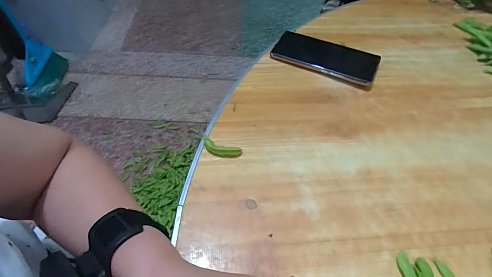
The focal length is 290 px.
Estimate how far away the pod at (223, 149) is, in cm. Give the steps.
Edge pixels: (202, 139), (241, 154)
Physical span parallel to the image plane: about 5.3 cm
Apparent span = sqrt((241 - 202)^2 + (154 - 139)^2) = 42 px
Depth = focal length * physical span / apparent span = 290 * 5.3 / 42 = 36.6 cm
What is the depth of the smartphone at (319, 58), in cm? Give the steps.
Edge pixels: (275, 44), (376, 72)
Physical span parallel to the image plane: about 16.7 cm
Apparent span = sqrt((376 - 275)^2 + (72 - 44)^2) = 105 px
Depth = focal length * physical span / apparent span = 290 * 16.7 / 105 = 46.1 cm
